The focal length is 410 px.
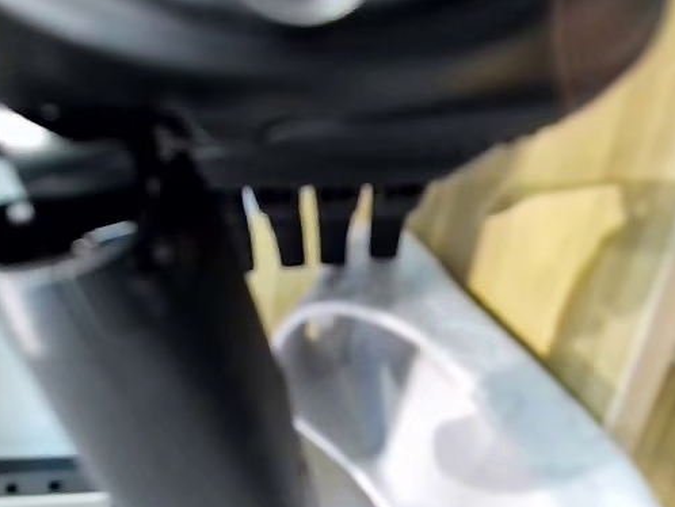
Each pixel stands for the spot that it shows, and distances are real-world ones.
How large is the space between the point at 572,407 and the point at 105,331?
141 mm

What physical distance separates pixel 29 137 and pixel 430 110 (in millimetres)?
60

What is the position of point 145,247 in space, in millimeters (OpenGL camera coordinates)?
(-33, 1, -71)

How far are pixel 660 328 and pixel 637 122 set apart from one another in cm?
6.9

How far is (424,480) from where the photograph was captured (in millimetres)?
152

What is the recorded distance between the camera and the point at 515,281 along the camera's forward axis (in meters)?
0.153

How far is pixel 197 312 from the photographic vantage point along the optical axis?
0.271 ft

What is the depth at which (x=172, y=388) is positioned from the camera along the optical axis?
0.084m

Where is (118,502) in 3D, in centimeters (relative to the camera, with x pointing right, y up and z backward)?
(-5.3, -6.0, -9.6)

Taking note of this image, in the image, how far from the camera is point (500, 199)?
16.0 centimetres

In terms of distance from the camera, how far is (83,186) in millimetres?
70

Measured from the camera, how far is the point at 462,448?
0.147 meters

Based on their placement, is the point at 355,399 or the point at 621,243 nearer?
the point at 621,243

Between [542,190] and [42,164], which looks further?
[542,190]

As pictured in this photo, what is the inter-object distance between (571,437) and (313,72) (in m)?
0.128

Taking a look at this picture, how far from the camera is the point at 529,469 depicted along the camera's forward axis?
0.119 m

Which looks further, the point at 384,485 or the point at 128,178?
the point at 384,485

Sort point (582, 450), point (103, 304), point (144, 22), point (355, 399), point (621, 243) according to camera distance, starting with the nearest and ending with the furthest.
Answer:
1. point (144, 22)
2. point (103, 304)
3. point (582, 450)
4. point (621, 243)
5. point (355, 399)

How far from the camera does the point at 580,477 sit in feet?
0.371

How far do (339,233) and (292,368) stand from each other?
0.063 m

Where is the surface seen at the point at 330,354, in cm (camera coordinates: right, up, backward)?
(-0.3, -4.3, -17.4)

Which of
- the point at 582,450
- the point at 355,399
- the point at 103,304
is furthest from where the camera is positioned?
the point at 355,399
